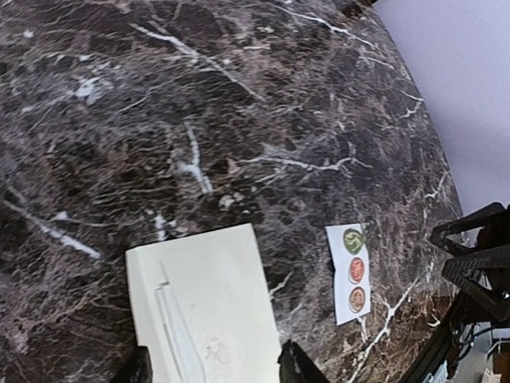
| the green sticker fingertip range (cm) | 31.3 |
